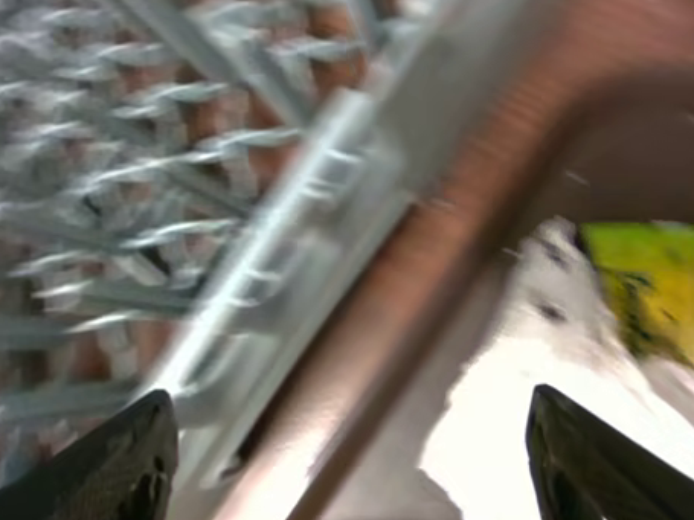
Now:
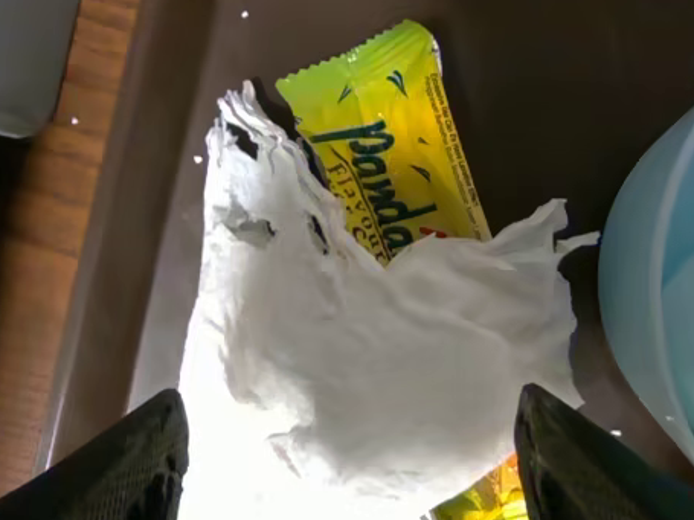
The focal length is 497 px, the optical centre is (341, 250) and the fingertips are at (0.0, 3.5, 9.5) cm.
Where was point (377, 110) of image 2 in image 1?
[653, 268]
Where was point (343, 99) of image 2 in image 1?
[631, 255]
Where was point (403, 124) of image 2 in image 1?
[669, 285]
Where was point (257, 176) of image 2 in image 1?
[560, 281]
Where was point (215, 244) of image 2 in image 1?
[513, 309]
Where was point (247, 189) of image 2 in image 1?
[551, 286]
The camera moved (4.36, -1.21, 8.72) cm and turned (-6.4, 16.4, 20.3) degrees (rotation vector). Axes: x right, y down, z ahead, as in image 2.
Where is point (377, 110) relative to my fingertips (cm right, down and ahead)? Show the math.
Match in image 1: (653, 268)
Lens distortion: small
Corrected for the turn = (653, 268) rotated by (6.4, -16.4, -20.3) degrees = (465, 140)
Shift in x = 465 - 377 = 88 px
Pixels from centre = 465 - 341 = 124 px
Depth = (focal length * move right - pixels from centre * move ahead) / shift = (497 * 4.36 - 124 * 8.72) / 88 = (2166.92 - 1081.28) / 88 = 1085.64 / 88 = 12.3 cm
Right of the camera = (x - centre x) * depth / focal length = (377 - 341) * 12.3 / 497 = 0.9 cm
Down from the camera = (y - centre y) * depth / focal length = (110 - 250) * 12.3 / 497 = -3.5 cm
Offset = (right, down, depth) - fingertips = (0.9, -3.5, 12.3) - (0.0, 3.5, 9.5) = (0.9, -7.0, 2.8) cm
If I closed now, would that point be between the fingertips? no
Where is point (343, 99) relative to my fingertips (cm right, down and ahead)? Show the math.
Match in image 1: (631, 255)
Lens distortion: small
Corrected for the turn = (631, 255) rotated by (6.4, -16.4, -20.3) degrees = (445, 134)
Shift in x = 445 - 343 = 102 px
Pixels from centre = 445 - 341 = 104 px
Depth = (focal length * move right - pixels from centre * move ahead) / shift = (497 * 4.36 - 104 * 8.72) / 102 = (2166.92 - 906.88) / 102 = 1260.04 / 102 = 12.4 cm
Right of the camera = (x - centre x) * depth / focal length = (343 - 341) * 12.4 / 497 = 0.0 cm
Down from the camera = (y - centre y) * depth / focal length = (99 - 250) * 12.4 / 497 = -3.8 cm
Offset = (right, down, depth) - fingertips = (0.0, -3.8, 12.4) - (0.0, 3.5, 9.5) = (0.0, -7.3, 2.9) cm
If I closed now, would that point be between the fingertips? no
